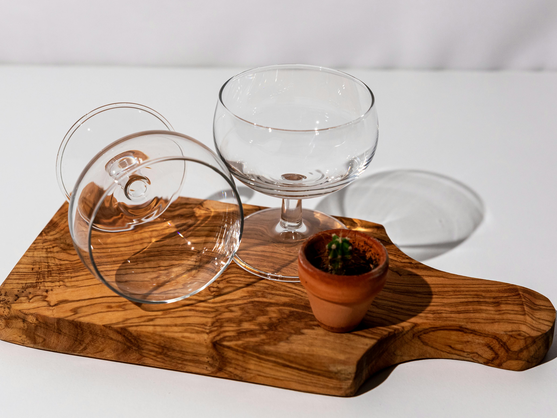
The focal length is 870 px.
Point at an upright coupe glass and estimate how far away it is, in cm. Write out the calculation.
Location: (292, 153)
Edges: (266, 277), (309, 66)
Size in pixels = sqrt((309 - 266)^2 + (277 - 66)^2) = 215 px
Actual size ≈ 13.4 cm
Depth = focal length * actual size / size in pixels = 870 * 13.4 / 215 = 54.2 cm
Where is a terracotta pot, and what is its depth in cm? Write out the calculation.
Location: (342, 289)
Edges: (333, 331), (351, 230)
Size in pixels = sqrt((351 - 333)^2 + (331 - 230)^2) = 103 px
Actual size ≈ 5.5 cm
Depth = focal length * actual size / size in pixels = 870 * 5.5 / 103 = 46.5 cm
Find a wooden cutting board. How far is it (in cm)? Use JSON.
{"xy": [270, 321], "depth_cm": 49.3}
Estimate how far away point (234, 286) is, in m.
0.519
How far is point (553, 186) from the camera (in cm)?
66.9
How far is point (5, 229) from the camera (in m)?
0.619
